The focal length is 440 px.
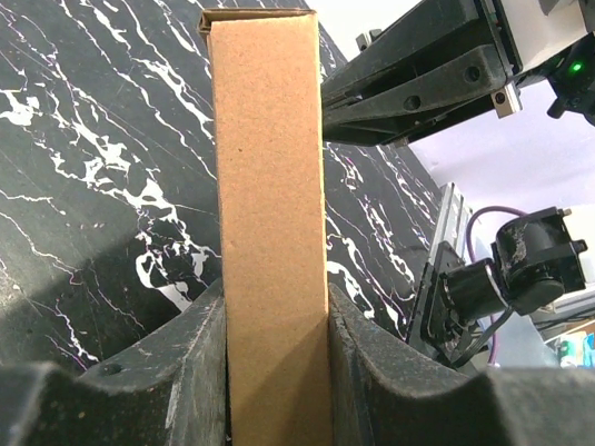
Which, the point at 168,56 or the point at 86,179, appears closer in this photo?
the point at 86,179

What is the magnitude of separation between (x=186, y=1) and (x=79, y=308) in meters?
0.322

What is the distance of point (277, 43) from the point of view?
11.1cm

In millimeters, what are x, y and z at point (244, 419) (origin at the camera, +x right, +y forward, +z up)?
(-15, 119, -55)

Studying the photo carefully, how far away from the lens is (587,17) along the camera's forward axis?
198mm

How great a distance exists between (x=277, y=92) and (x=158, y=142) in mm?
206

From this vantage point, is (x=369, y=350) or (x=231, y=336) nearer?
(x=369, y=350)

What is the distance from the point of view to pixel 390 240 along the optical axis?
19.38 inches

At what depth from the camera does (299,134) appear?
113mm

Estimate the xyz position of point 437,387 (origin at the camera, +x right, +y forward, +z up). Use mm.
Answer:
(21, 65, -25)

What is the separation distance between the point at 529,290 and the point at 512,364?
213 mm

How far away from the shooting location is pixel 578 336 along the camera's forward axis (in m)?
0.832

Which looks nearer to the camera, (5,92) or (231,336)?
(231,336)

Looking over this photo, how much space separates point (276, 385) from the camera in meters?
0.118

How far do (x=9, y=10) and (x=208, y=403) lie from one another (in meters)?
0.277

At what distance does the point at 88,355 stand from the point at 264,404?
120mm

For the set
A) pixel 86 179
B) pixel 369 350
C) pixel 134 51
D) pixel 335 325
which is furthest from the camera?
pixel 134 51

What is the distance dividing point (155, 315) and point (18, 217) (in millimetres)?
83

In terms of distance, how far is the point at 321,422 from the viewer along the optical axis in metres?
0.119

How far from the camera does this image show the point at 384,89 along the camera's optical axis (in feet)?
0.864

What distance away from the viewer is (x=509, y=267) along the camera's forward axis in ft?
1.476

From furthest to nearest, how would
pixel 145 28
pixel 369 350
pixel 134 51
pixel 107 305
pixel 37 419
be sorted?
pixel 145 28 → pixel 134 51 → pixel 107 305 → pixel 369 350 → pixel 37 419

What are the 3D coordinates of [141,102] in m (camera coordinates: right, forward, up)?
(-0.109, 0.303, 0.084)
